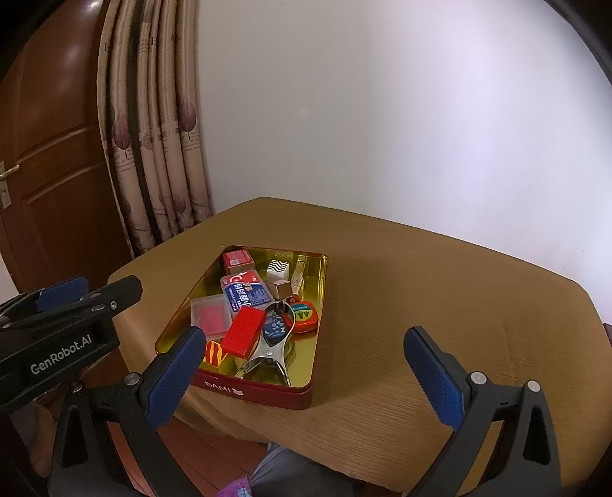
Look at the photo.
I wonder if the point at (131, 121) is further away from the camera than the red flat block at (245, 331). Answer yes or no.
Yes.
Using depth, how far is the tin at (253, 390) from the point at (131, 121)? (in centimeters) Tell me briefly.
It comes to 93.8 centimetres.
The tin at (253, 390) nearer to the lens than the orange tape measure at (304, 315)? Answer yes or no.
Yes.
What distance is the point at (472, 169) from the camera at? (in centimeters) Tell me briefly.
It's 44.2 centimetres away.
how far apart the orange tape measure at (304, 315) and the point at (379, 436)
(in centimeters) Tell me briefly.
They're about 17.8 centimetres apart.
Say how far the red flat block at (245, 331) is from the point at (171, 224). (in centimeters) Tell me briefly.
Somewhere around 84.3 centimetres.
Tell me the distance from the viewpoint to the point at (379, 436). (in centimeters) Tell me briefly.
I'd estimate 18.1 centimetres.
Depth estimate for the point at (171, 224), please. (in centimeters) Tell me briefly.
I'd say 87.6 centimetres.
